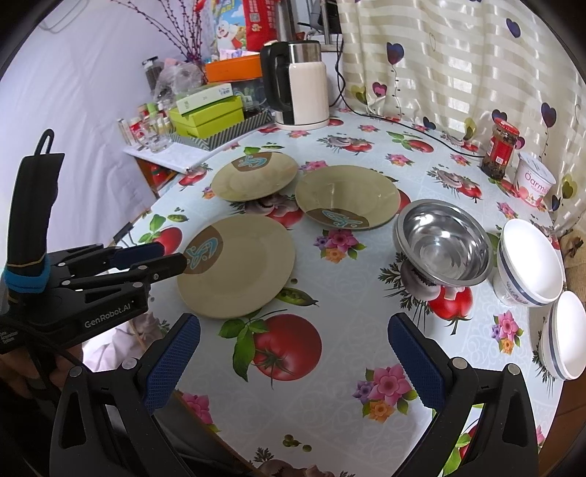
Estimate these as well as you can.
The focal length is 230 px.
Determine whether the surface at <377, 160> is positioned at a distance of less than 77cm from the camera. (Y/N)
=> Y
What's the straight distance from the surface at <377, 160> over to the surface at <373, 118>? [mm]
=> approx. 278mm
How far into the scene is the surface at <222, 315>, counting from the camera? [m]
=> approx. 0.214m
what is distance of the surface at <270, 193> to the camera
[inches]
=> approx. 12.8in
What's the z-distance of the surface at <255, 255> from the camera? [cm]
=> approx. 27.0cm
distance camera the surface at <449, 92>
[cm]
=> approx. 36.1cm
